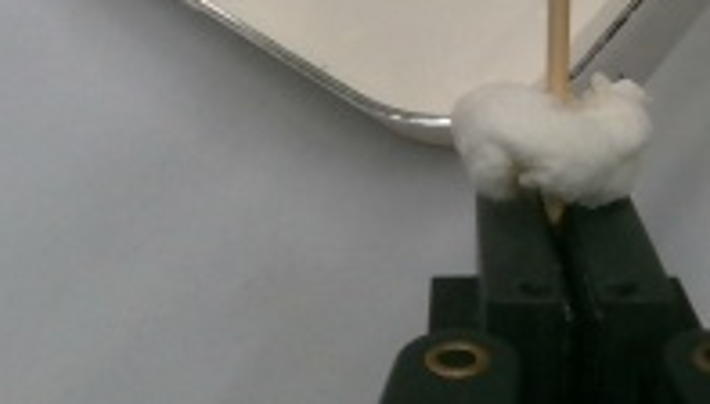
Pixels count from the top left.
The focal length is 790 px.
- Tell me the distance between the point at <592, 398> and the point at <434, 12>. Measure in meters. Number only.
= 0.114
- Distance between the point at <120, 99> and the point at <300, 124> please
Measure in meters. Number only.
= 0.041
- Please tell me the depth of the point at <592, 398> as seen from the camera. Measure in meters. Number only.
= 0.073
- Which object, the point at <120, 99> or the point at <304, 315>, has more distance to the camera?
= point at <120, 99>
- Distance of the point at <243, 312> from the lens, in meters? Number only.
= 0.145
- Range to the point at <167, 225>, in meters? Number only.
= 0.157
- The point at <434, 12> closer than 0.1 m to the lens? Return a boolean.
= False
